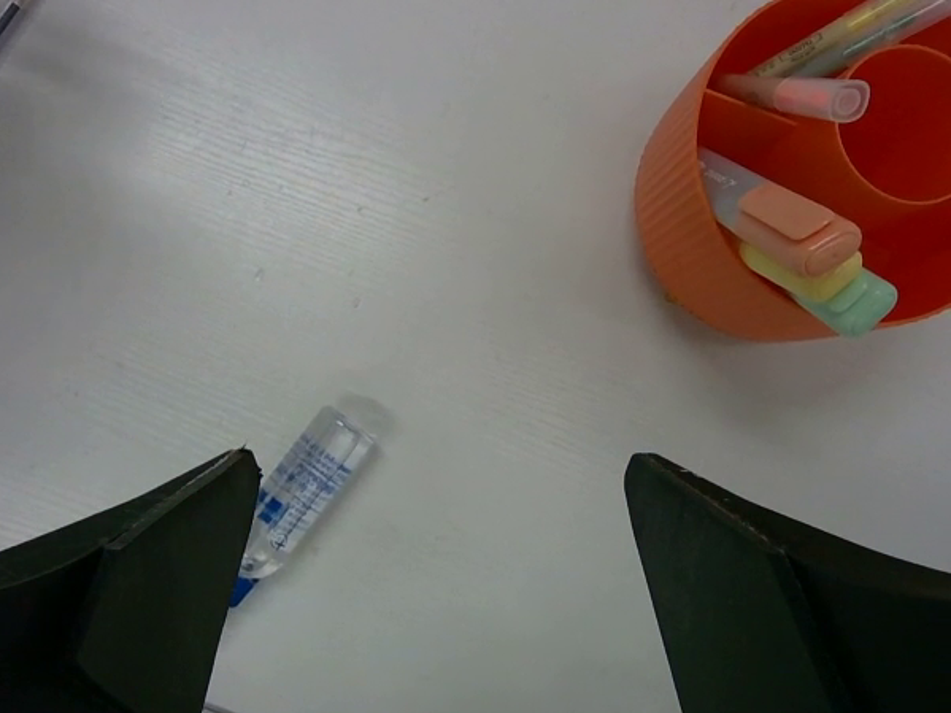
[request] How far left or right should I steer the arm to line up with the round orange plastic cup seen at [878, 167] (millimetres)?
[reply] I'd say 196mm right.
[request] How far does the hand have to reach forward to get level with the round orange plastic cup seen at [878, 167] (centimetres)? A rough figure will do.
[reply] Still 17cm.
